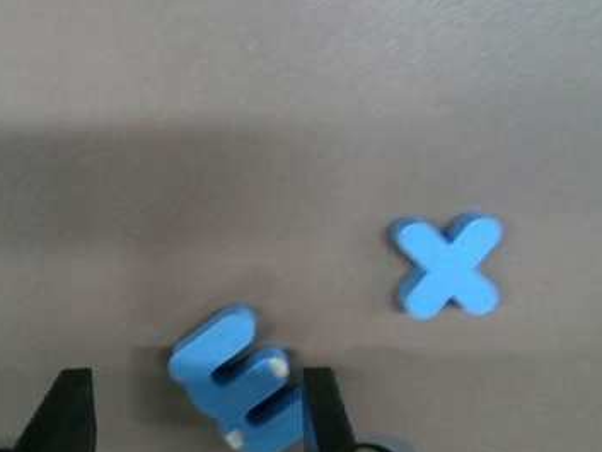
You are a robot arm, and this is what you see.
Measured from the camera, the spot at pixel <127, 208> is 0.162 m away.
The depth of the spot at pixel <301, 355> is 0.174 m.
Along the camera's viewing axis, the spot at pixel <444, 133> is 0.164 m out.
